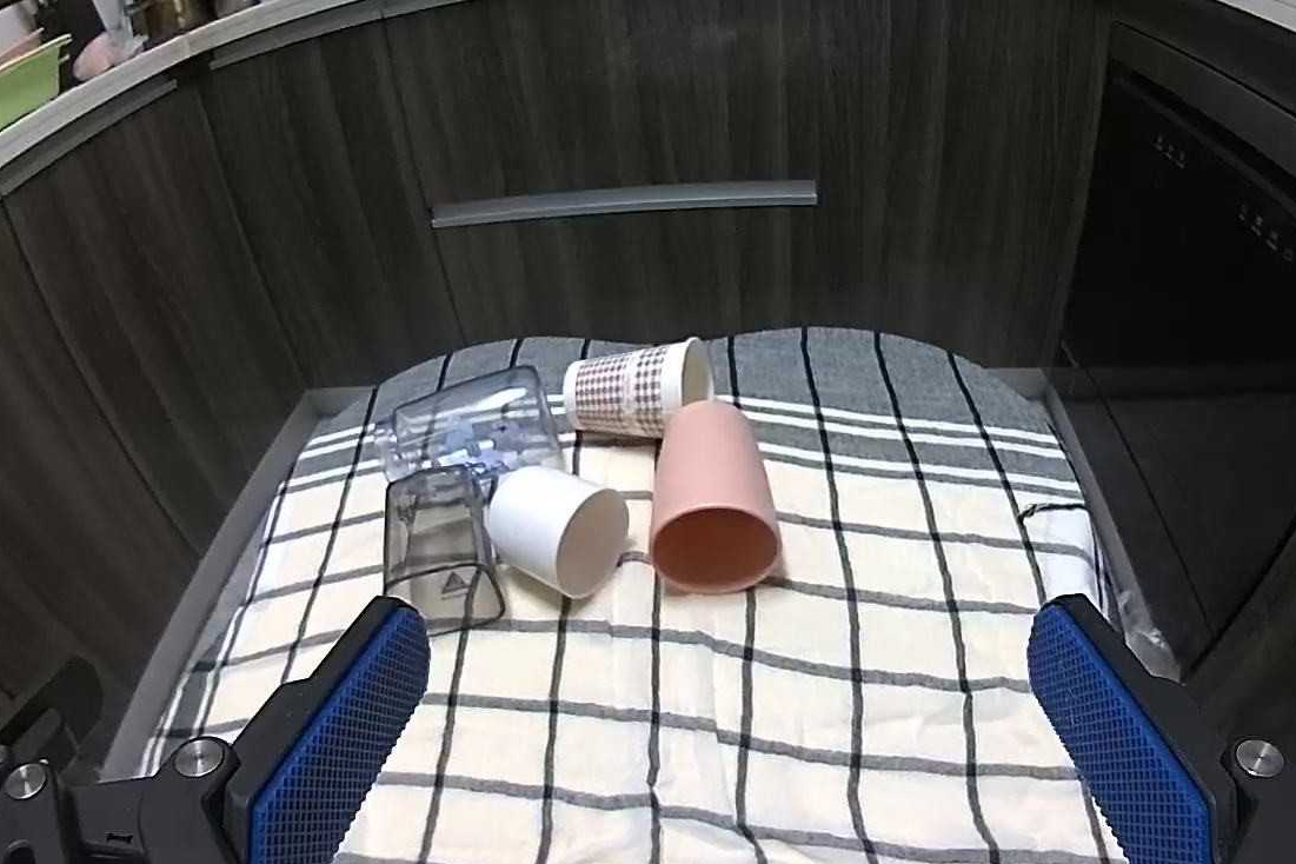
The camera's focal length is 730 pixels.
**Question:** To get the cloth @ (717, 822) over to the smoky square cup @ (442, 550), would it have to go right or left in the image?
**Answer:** Left.

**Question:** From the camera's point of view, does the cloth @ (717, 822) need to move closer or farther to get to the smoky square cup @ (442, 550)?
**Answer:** Farther.

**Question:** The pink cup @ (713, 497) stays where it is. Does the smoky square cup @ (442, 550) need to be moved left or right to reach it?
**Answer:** Right.

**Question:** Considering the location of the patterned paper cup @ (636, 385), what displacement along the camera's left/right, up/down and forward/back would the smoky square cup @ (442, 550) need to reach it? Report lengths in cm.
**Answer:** 12.8 cm to the right, 11.0 cm up, 3.8 cm forward.

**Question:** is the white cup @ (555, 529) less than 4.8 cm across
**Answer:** No.

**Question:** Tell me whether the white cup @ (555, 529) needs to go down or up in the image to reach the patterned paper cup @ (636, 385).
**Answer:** Up.

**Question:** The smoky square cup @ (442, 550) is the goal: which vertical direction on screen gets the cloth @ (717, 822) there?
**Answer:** Up.

